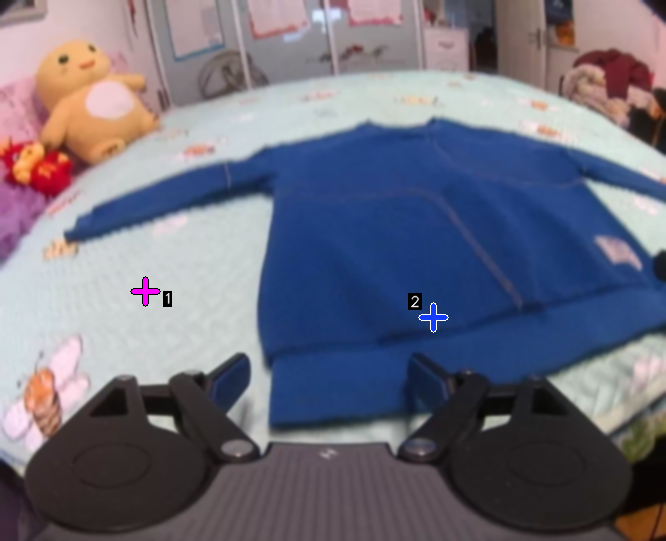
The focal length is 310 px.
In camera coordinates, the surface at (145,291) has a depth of 260 mm.
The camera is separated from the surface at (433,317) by 192 mm.
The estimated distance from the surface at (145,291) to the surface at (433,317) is 251 mm.
